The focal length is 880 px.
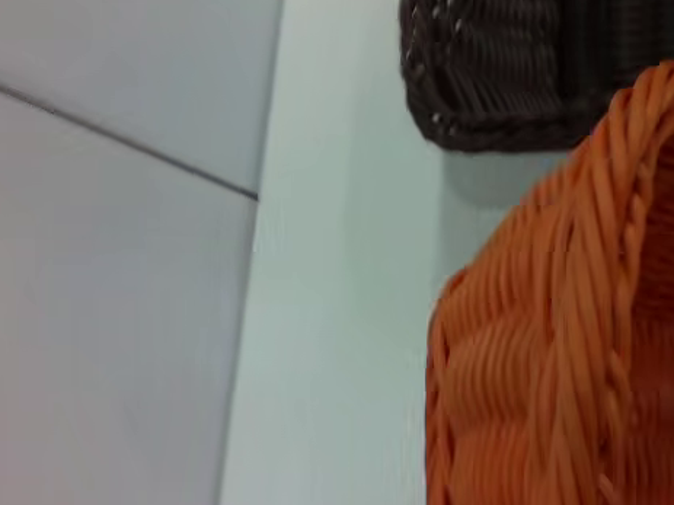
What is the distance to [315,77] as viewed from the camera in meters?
0.546

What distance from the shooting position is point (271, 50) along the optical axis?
1.954 ft

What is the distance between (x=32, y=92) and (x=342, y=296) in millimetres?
201

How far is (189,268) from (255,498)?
141mm

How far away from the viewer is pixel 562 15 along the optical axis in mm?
388

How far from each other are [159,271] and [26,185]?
0.087 metres

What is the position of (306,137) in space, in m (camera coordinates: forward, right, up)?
(0.540, -0.019, 0.070)

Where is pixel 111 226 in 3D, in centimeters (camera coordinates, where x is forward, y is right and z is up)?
(49.8, -12.7, 1.5)

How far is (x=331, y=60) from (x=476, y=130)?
239mm

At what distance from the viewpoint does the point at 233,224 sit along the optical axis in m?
0.558

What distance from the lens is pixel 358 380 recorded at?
0.469 metres

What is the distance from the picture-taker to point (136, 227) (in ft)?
1.663

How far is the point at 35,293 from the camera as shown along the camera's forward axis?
46.3 cm

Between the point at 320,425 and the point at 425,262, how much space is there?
112 millimetres

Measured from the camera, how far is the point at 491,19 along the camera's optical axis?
36.9 cm

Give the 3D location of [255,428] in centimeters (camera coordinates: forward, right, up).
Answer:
(52.3, -4.8, -10.5)

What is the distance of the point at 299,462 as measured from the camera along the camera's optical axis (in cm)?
49.4

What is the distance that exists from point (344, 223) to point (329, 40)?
0.120 metres
